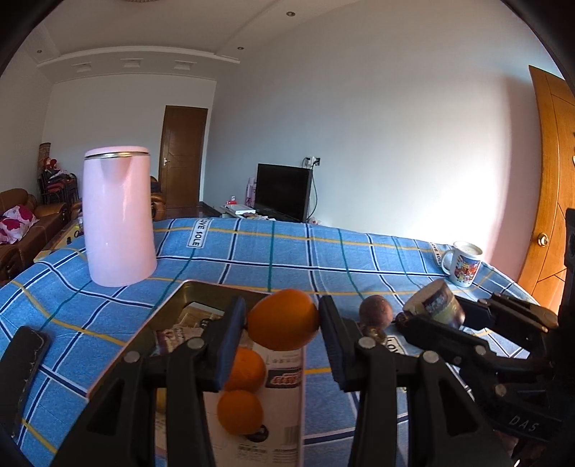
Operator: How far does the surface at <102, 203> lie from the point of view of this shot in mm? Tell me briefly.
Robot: 234 millimeters from the camera.
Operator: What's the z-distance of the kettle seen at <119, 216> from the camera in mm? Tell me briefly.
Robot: Close to 256 millimeters.
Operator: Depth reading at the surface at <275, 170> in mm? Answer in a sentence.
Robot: I'd say 1945 millimeters.
